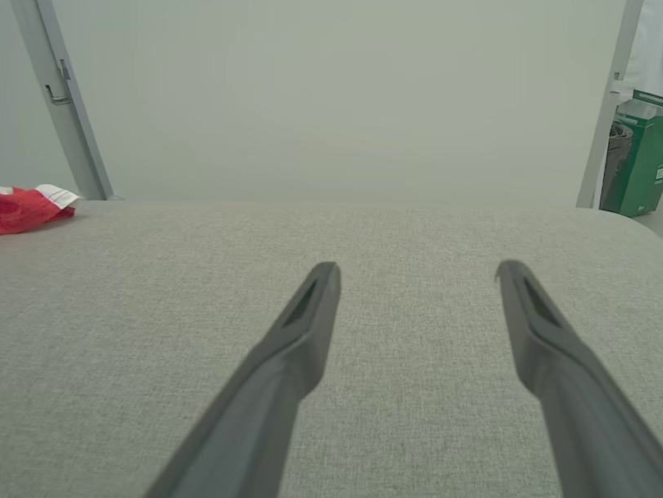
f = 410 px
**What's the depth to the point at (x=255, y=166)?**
~78.4 centimetres.

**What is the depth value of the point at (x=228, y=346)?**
~27.9 centimetres.

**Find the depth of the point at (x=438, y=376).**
~24.4 centimetres.

